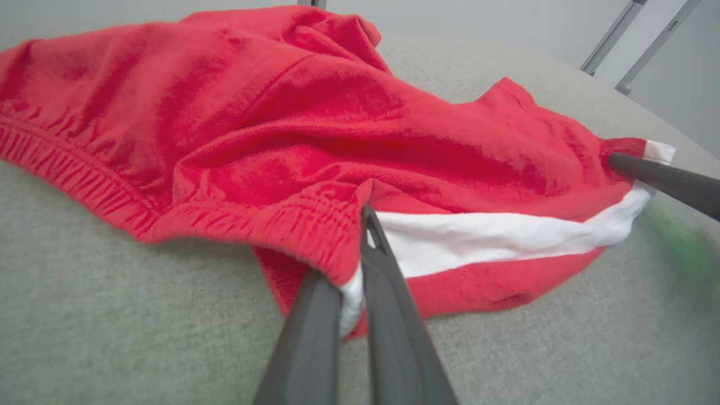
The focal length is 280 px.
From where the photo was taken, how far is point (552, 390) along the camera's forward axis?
0.11 m

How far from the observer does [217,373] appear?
8.7cm

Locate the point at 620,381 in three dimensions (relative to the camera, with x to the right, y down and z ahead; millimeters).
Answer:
(115, 82, 115)

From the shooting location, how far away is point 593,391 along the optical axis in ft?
0.37

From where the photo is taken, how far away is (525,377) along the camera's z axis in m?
0.11

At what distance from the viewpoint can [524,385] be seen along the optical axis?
10.8 cm

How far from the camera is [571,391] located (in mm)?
111

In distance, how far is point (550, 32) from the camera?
826 millimetres

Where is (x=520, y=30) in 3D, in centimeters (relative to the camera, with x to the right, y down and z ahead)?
(45.3, -47.2, 76.3)

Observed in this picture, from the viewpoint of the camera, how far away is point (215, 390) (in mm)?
86

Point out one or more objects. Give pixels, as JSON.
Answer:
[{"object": "pinched fabric", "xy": [352, 276]}]

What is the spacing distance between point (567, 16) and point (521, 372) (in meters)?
1.09
